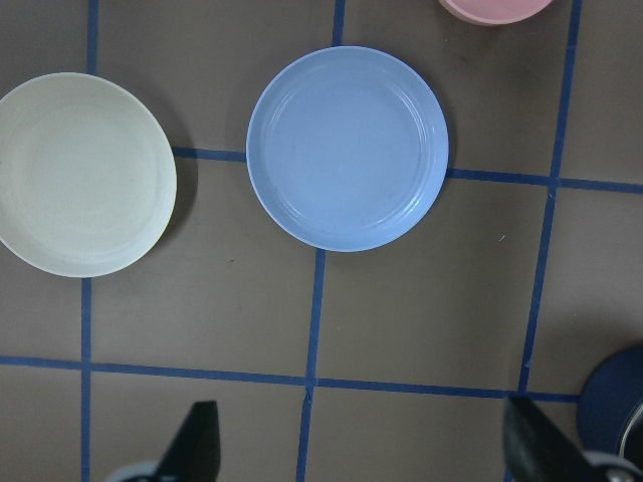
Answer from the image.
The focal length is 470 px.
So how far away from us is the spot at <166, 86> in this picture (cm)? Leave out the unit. 47.6
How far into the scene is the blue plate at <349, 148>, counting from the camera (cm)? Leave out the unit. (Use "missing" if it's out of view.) 48.3
